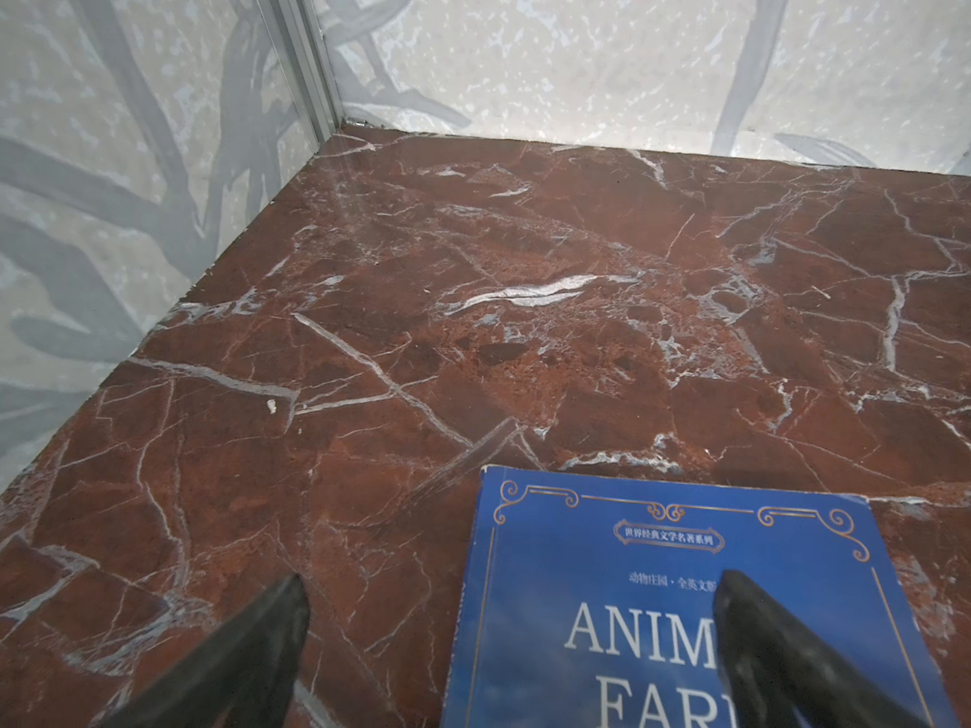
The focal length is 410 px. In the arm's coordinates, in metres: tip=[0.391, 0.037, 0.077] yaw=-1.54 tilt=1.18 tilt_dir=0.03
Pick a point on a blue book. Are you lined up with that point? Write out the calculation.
Blue book: pixel (586, 633)
Spot straight below the gripper: (511, 635)
Offset right in the picture: about 0.025 m
Offset up in the picture: about 0.000 m
Picture right, in the arm's axes = (cos(yaw), sin(yaw)) = (cos(-1.54), sin(-1.54)) = (0.031, -1.000)
Picture up, in the arm's axes = (-sin(yaw), cos(yaw)) = (1.000, 0.031)
Move = offset right * picture right + offset up * picture up = 0.025 * (0.031, -1.000) + 0.000 * (1.000, 0.031) = (0.001, -0.025) m
New position = tip + move = (0.391, 0.037) + (0.001, -0.025) = (0.392, 0.012) m
Distance to move = sqrt(0.001^2 + (-0.025)^2) = 0.025 m
Lined up (within 0.02 m)? 0.025 >= 0.02, so no
